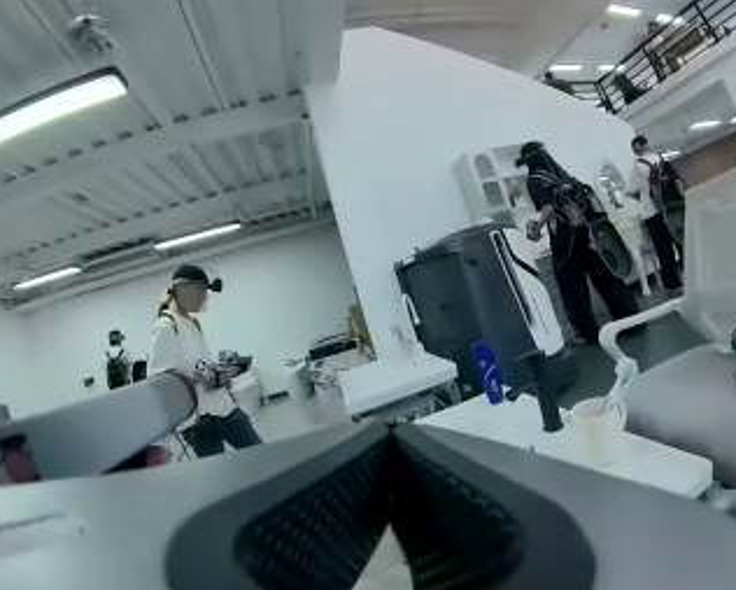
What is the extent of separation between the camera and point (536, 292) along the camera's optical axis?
1813mm

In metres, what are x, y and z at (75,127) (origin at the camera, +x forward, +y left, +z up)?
(1.967, 2.134, 1.124)

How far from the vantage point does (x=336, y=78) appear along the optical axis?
2.083 meters

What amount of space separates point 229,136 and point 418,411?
2397 mm

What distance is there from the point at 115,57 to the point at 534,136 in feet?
11.935

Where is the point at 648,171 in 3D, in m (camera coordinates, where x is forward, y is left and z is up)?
(2.612, -2.661, 1.109)

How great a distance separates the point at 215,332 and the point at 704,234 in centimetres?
516.3

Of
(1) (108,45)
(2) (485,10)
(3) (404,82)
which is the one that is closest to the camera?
(1) (108,45)

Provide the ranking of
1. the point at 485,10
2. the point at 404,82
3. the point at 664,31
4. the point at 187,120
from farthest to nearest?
the point at 485,10, the point at 664,31, the point at 404,82, the point at 187,120

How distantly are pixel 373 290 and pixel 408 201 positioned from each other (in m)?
1.137

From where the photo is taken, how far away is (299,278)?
16.274 feet

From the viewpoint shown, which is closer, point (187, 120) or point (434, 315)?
point (434, 315)

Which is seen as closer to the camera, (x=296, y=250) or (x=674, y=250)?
(x=674, y=250)

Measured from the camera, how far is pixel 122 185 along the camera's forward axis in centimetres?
303.9

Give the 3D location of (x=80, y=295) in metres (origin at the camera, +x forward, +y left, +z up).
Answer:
(4.473, 4.235, -0.112)

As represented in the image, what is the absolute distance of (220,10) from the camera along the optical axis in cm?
146.6

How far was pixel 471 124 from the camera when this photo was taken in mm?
3098

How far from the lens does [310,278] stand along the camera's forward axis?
16.286 ft

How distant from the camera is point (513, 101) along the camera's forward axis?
320.7 centimetres

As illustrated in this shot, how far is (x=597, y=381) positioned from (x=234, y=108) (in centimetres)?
312.5

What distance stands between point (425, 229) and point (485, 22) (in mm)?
6029

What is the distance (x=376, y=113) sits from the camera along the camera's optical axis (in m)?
2.938

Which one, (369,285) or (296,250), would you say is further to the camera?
(296,250)
